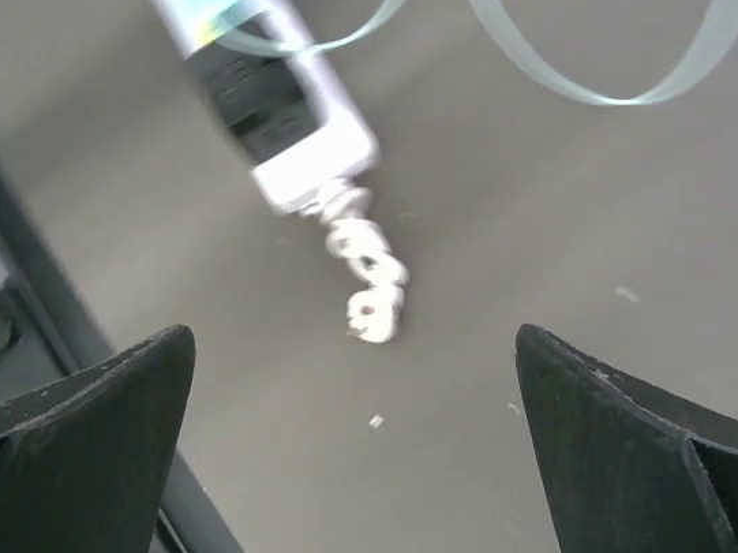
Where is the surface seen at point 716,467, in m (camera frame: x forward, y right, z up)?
(0.066, 0.043, -0.024)

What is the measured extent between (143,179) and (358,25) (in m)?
0.210

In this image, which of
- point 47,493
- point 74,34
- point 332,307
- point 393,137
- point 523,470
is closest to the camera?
point 47,493

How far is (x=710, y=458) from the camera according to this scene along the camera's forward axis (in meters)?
0.067

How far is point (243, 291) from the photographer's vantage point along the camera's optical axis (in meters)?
0.385

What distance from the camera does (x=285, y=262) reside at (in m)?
0.386

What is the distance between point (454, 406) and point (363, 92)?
24.2 centimetres

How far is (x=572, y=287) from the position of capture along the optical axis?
0.363 meters

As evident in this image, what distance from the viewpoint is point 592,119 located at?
388 millimetres

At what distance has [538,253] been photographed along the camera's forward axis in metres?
0.370

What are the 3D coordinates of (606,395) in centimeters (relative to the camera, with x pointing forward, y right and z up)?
(9.5, 4.2, -2.1)

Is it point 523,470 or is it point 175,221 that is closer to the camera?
point 523,470

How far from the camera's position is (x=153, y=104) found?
16.77 inches

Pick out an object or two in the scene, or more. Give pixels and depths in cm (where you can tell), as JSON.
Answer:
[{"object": "coiled cord", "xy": [369, 279]}, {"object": "plug", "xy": [373, 314], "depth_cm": 35.9}]

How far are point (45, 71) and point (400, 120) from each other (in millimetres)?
307

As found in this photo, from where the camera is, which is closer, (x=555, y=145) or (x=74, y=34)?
(x=555, y=145)

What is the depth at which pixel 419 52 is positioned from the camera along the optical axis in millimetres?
413

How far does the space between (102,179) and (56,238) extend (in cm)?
5.7
